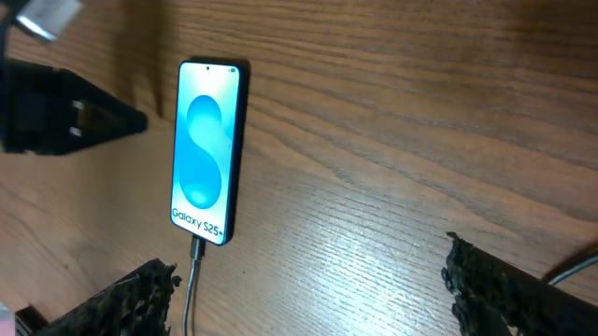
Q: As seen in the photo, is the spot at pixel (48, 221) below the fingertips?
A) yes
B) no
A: B)
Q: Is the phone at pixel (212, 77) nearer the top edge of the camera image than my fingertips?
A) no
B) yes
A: B)
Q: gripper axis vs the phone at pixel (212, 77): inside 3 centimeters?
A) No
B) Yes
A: A)
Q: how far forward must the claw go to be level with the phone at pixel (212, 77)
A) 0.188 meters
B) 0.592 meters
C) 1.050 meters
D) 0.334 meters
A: A)
